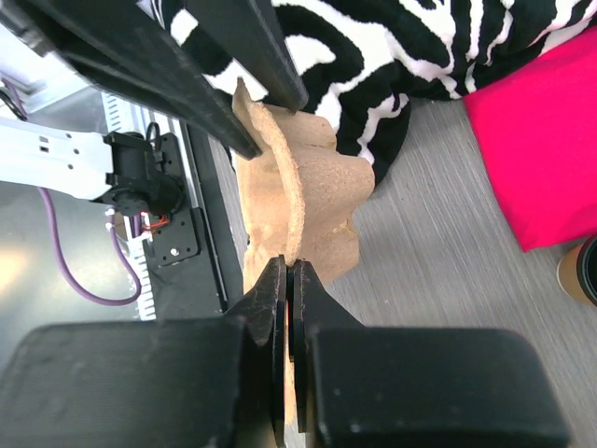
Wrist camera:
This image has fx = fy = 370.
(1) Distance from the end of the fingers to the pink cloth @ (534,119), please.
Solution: 41.1 cm.
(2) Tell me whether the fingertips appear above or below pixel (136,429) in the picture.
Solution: Above.
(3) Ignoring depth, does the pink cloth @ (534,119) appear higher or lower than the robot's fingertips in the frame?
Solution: Higher.
